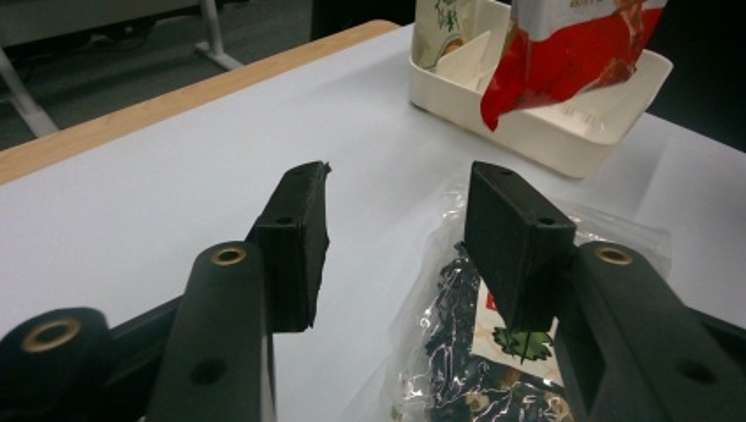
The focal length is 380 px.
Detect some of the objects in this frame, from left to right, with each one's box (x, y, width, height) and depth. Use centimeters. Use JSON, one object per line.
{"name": "clear plastic food bag", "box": [382, 186, 288, 236], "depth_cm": 21.3}
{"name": "white plastic basket", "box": [410, 0, 262, 178], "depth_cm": 34.5}
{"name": "red snack bag", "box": [480, 0, 187, 130], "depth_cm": 22.3}

